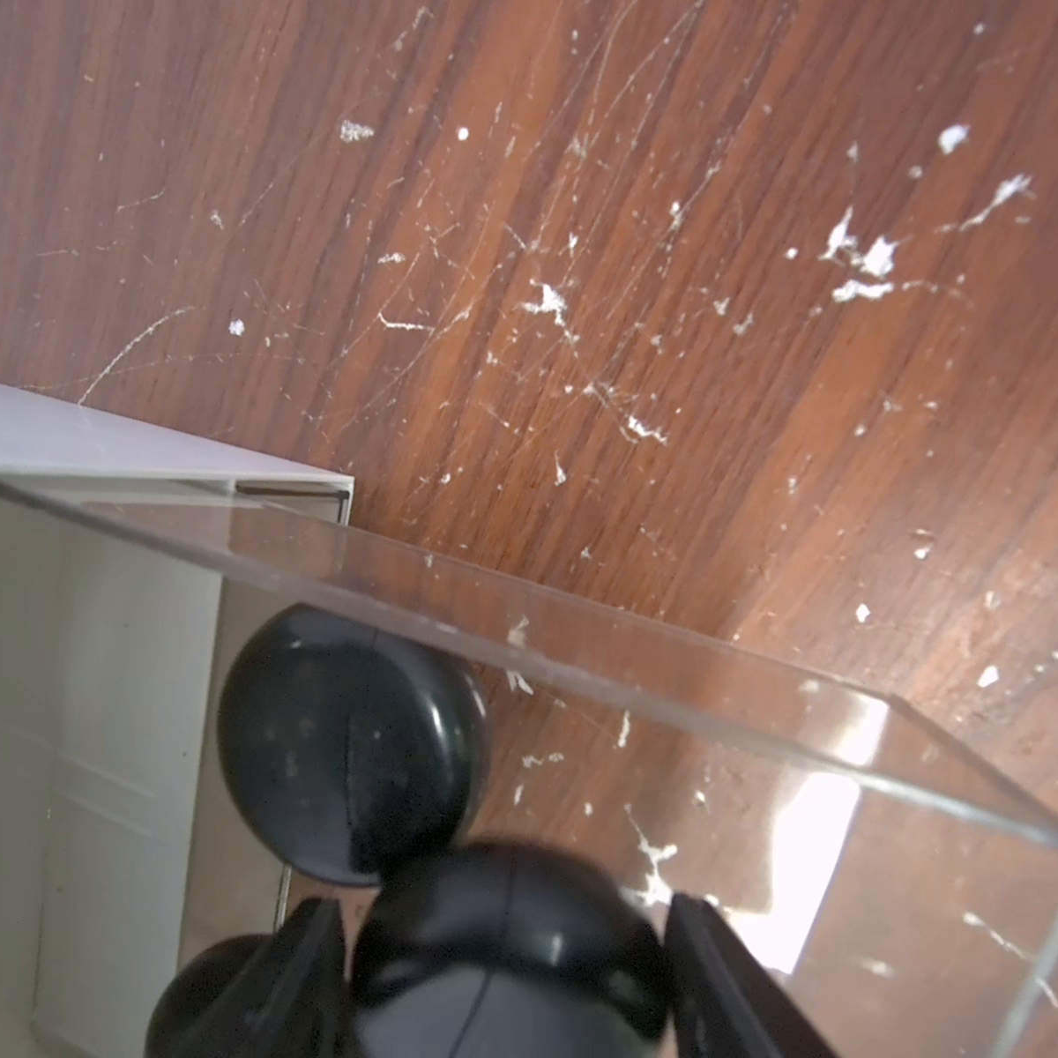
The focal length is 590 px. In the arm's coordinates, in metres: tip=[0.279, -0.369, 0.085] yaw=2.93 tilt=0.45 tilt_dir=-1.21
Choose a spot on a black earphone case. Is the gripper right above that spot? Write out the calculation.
Black earphone case: at (510, 953)
Spot straight below the gripper: (496, 903)
Error right in the image: about 0.005 m
Error up in the image: about 0.001 m
Image right, in the arm's axes = (cos(yaw), sin(yaw)) = (cos(2.93), sin(2.93)) = (-0.978, 0.210)
Image up, in the arm's axes = (-sin(yaw), cos(yaw)) = (-0.210, -0.978)
Move = error right * image right + error up * image up = 0.005 * (-0.978, 0.210) + 0.001 * (-0.210, -0.978) = (-0.005, 0.000) m
New position = tip + move = (0.279, -0.369) + (-0.005, 0.000) = (0.274, -0.369) m
Length of the move = sqrt((-0.005)^2 + 0.000^2) = 0.005 m
Lined up (within 0.02 m)? 0.005 < 0.02, so yes
